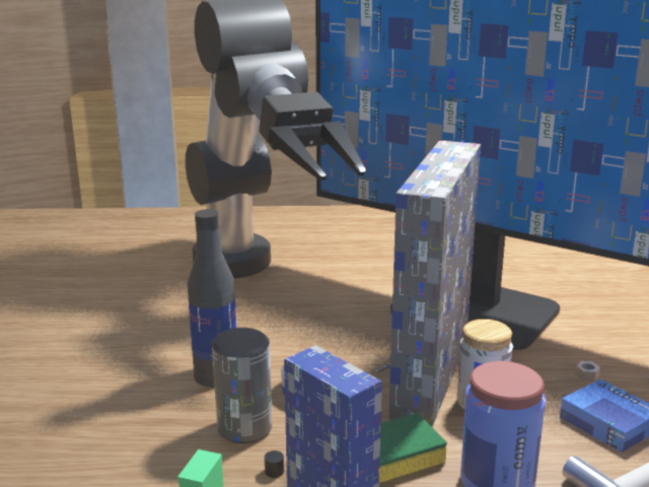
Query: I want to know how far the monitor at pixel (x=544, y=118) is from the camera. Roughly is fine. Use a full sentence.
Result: The distance from the camera to the monitor at pixel (x=544, y=118) is 1122mm.
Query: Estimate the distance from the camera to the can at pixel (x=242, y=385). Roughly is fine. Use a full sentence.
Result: As far as I can tell, the can at pixel (x=242, y=385) is 937mm from the camera.
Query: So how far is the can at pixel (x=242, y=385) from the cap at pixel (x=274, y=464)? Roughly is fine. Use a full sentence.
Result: The vector from the can at pixel (x=242, y=385) to the cap at pixel (x=274, y=464) has a length of 94mm.
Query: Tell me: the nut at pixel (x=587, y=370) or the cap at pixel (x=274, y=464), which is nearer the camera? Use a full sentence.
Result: From the camera's viewpoint, the closer of the nut at pixel (x=587, y=370) and the cap at pixel (x=274, y=464) is the cap.
